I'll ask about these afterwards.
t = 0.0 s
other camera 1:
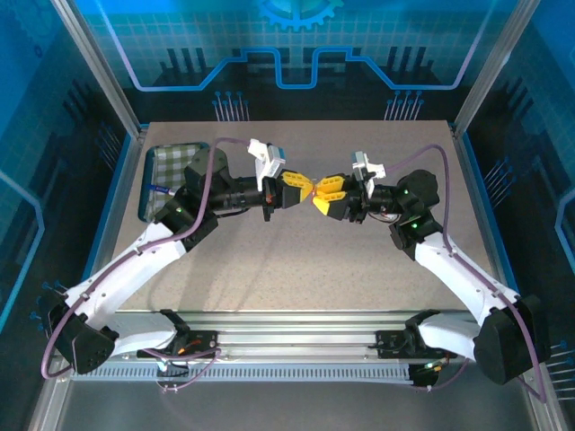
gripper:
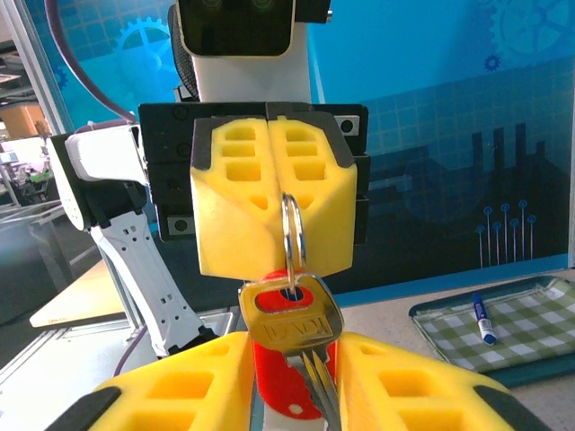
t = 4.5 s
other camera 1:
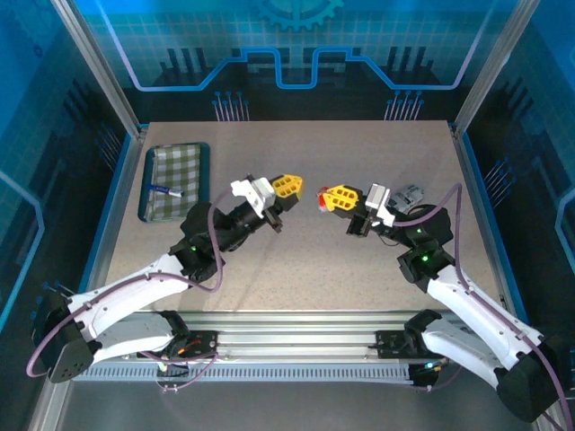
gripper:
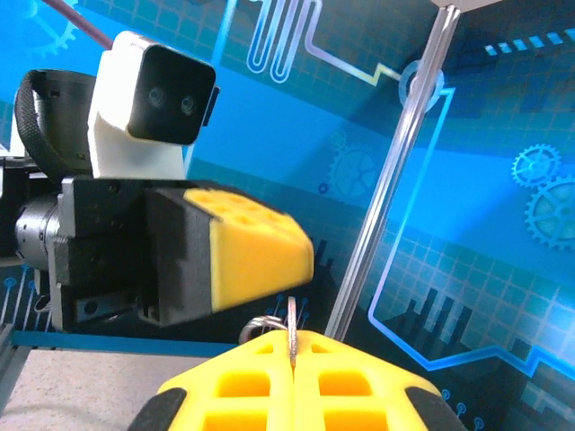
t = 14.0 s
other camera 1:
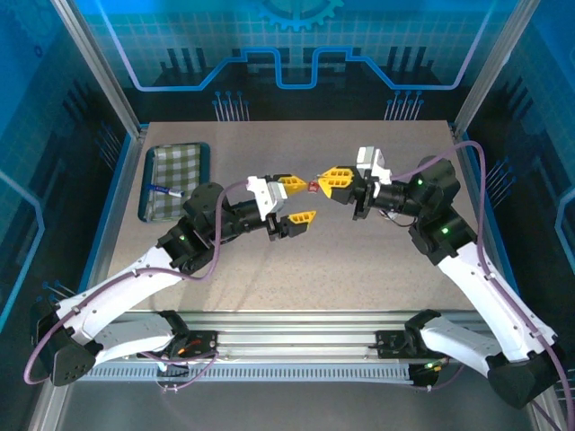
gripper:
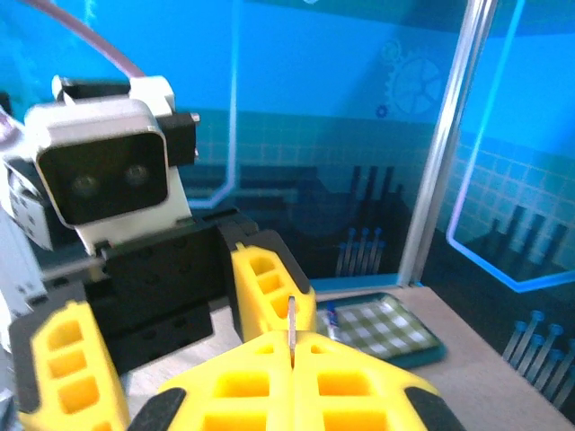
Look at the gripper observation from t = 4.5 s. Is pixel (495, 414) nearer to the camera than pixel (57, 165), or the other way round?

pixel (57, 165)

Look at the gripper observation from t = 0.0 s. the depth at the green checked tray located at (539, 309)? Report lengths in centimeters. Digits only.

60.3

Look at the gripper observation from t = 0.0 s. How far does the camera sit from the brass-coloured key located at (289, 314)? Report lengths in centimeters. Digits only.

8.4

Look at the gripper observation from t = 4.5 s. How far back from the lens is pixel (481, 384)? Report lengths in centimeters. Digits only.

62.2

